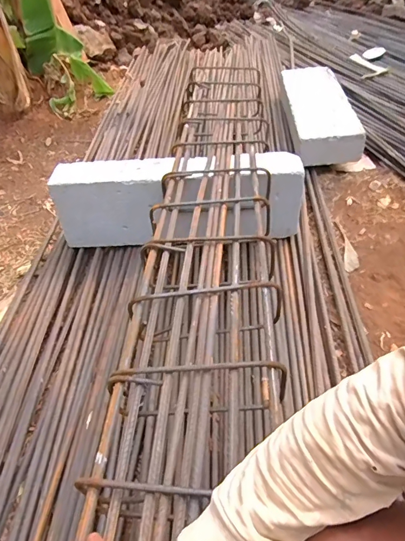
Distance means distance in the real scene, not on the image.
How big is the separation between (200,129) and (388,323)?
2.228 ft

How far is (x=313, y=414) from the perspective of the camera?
0.308 m

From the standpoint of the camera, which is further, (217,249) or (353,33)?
(353,33)

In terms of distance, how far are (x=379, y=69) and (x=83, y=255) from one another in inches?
69.39

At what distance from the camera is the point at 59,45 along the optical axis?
68.15 inches

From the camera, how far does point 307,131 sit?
1.263 metres

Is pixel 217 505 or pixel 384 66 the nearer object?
pixel 217 505

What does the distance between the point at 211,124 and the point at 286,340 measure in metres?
0.623

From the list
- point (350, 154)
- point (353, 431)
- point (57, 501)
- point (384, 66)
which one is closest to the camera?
point (353, 431)

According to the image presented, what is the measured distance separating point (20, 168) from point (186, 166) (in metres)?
0.843

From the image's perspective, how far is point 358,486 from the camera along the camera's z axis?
0.924 feet

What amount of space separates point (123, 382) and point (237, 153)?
2.075ft

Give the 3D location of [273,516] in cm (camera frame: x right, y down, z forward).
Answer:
(5.1, 17.7, 28.8)

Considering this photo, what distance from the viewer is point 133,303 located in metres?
0.635

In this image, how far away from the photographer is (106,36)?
217.6cm

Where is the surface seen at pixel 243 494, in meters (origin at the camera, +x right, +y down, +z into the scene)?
(0.031, 0.171, 0.305)

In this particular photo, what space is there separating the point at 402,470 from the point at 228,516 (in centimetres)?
12.9

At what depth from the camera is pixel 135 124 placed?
63.03 inches

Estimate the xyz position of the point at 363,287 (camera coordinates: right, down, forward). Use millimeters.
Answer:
(390, 41, 966)

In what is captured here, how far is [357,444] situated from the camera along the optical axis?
0.279 m

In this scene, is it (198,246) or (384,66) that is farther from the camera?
(384,66)

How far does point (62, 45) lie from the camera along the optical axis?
175.1 cm

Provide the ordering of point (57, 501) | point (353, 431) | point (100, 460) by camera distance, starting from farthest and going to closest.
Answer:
1. point (57, 501)
2. point (100, 460)
3. point (353, 431)
